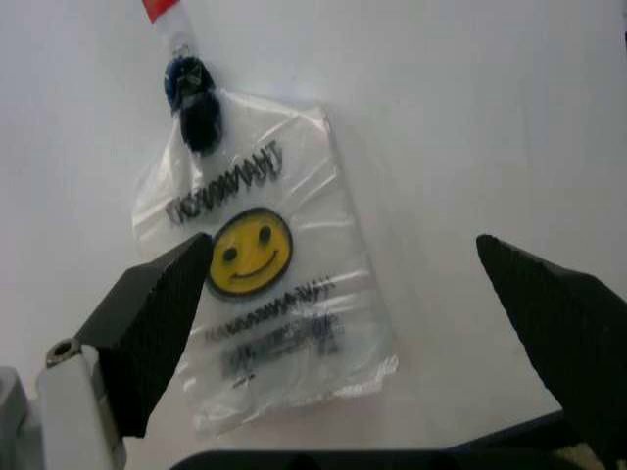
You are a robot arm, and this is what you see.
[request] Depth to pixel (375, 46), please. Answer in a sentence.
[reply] In this image, the depth of pixel (375, 46) is roughly 0.395 m.
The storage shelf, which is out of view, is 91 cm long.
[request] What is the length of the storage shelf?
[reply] 91 cm
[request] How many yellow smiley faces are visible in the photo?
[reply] There is one yellow smiley face.
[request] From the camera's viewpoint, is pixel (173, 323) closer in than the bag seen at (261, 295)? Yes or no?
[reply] yes
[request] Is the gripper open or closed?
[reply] The gripper is open.
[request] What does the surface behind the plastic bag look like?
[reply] A plain, pale surface
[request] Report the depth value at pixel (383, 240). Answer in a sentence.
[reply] Judging by eye, pixel (383, 240) is 0.453 m from the camera.
